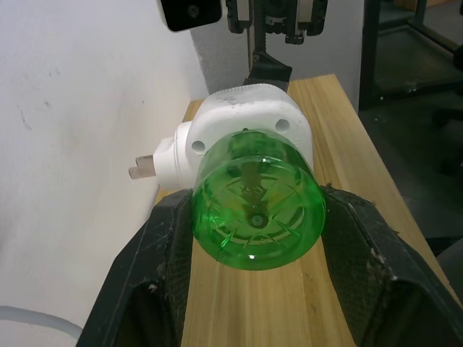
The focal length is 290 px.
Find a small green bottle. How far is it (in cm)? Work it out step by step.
Pixel: (259, 212)
Edges: (258, 131), (258, 269)
Apparent size = 269 − 131 = 138 px
Physical size ≈ 4.4 cm
Depth = focal length × physical size ÷ apparent size = 290 × 4.4 ÷ 138 = 9.2 cm
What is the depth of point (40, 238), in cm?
19.8
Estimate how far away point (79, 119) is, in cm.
25.7
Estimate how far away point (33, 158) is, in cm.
20.4
